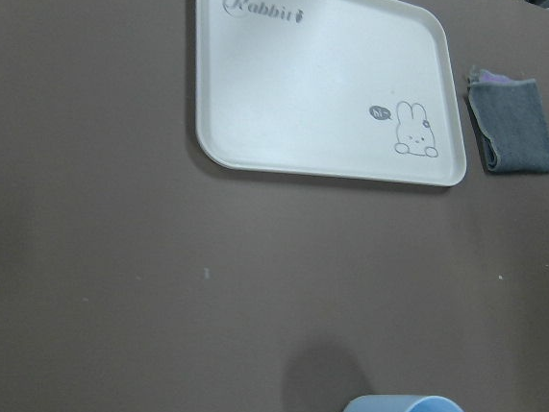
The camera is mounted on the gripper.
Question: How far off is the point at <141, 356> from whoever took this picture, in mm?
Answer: 319 millimetres.

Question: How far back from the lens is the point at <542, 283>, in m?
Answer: About 0.524 metres from the camera.

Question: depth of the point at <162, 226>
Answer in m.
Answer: I'd estimate 0.348 metres.

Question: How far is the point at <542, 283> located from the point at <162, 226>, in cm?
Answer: I get 44.2 centimetres.

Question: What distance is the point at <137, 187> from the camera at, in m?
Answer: It's roughly 0.347 metres from the lens.

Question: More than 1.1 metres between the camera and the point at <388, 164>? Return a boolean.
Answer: false

